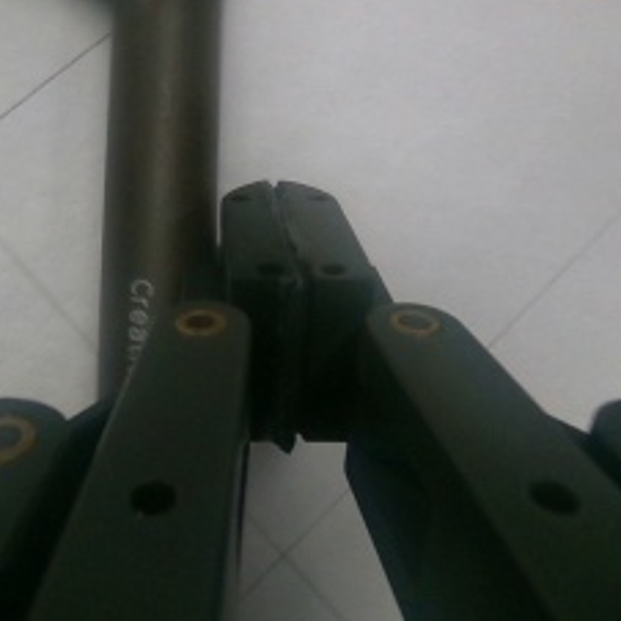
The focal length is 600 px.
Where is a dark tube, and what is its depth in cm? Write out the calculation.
Position in the image: (166, 34)
Edges: (108, 177), (215, 182)
Span in pixels = √((215 − 108)² + (182 − 177)²) = 107 px
Real span ≈ 1.8 cm
Distance = focal length × real span / span in pixels = 600 × 1.8 / 107 = 10.1 cm
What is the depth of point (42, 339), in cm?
10.3
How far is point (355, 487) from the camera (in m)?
0.085
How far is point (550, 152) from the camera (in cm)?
11.9
